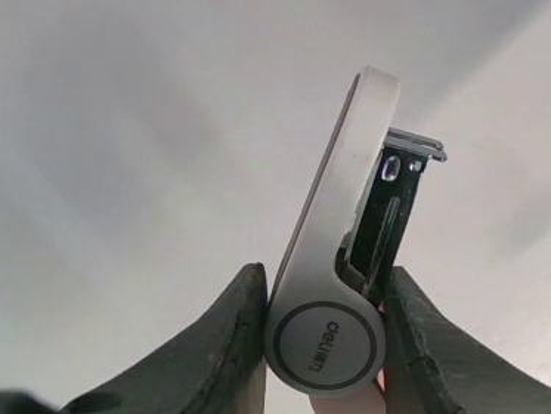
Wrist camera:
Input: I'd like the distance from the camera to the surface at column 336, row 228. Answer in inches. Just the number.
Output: 4.8
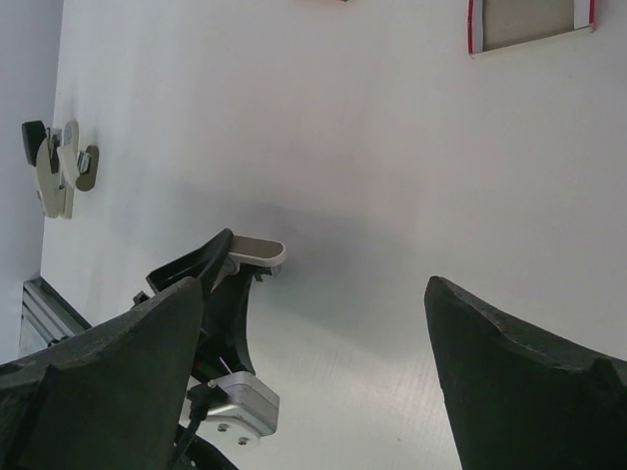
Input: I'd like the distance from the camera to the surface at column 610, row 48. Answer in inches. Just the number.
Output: 9.0
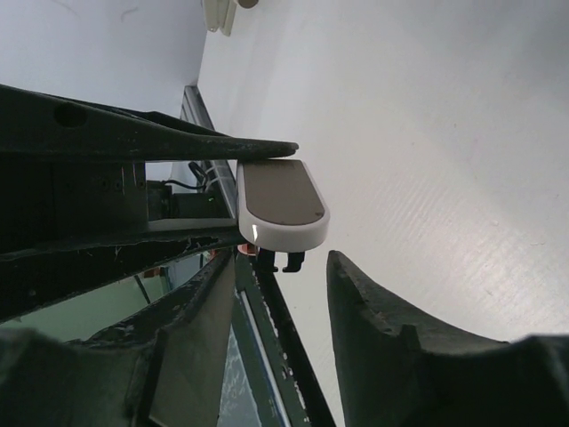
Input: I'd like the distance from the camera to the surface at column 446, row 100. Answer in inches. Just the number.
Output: 8.8
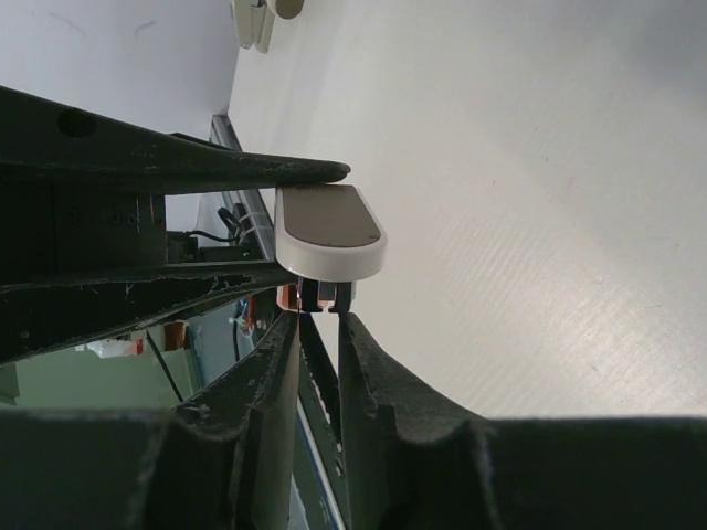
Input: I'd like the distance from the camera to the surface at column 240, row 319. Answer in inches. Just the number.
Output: 24.3
